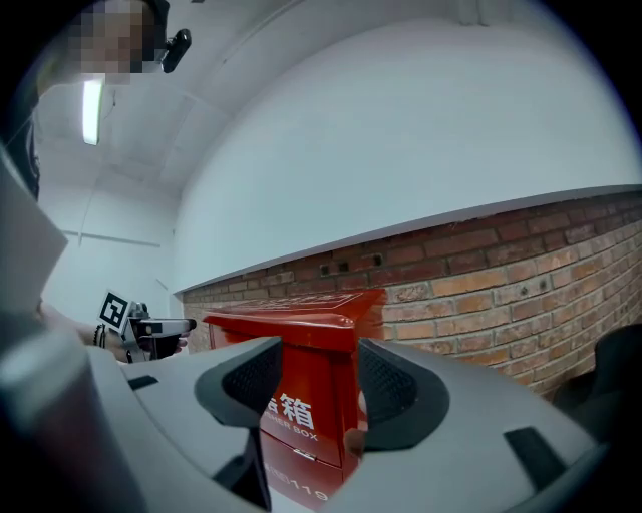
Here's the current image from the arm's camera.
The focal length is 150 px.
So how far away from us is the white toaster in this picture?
no white toaster visible
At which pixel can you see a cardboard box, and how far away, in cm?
can't see any cardboard box
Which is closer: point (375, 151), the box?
the box
